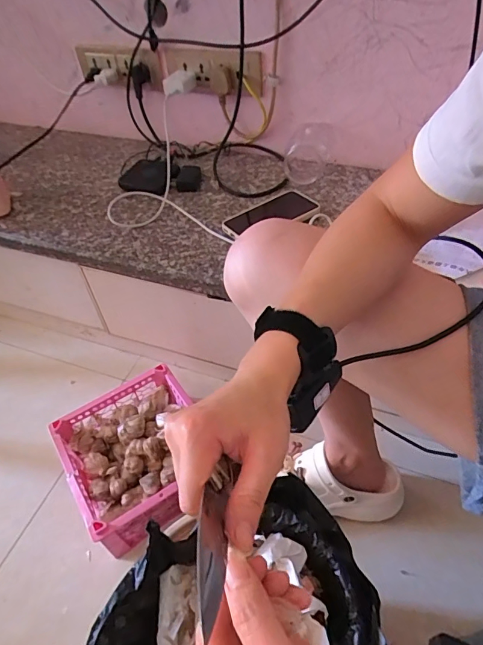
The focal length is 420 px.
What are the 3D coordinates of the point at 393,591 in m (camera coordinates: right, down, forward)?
(0.224, 0.397, 0.618)

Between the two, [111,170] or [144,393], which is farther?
[111,170]

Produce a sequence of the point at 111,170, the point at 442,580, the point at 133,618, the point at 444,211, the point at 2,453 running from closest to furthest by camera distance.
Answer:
1. the point at 444,211
2. the point at 133,618
3. the point at 442,580
4. the point at 2,453
5. the point at 111,170

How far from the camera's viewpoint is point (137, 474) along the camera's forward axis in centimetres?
66.7

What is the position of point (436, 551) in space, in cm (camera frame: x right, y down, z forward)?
(30.0, 35.3, 64.5)

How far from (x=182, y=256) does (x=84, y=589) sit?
1.752 ft

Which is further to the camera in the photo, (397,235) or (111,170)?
(111,170)

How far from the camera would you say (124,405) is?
76.8cm

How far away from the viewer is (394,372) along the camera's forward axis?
397mm

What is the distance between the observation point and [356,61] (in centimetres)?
73.7

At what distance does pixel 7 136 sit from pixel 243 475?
4.204 feet

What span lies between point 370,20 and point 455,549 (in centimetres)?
85.2

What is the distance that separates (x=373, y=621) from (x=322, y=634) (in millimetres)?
50

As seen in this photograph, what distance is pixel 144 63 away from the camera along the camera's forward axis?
0.876 meters

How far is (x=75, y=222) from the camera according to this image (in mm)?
763

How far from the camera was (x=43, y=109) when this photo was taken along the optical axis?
3.370ft

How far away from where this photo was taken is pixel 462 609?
1.942ft

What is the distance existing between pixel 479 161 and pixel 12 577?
808mm

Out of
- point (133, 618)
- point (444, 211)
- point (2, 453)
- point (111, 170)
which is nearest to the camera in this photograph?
point (444, 211)

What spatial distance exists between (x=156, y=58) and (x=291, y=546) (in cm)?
90.6

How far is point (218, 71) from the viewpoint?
81.7 cm

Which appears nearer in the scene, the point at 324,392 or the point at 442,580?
the point at 324,392

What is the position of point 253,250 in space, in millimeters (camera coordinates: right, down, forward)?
(12, -71, 416)
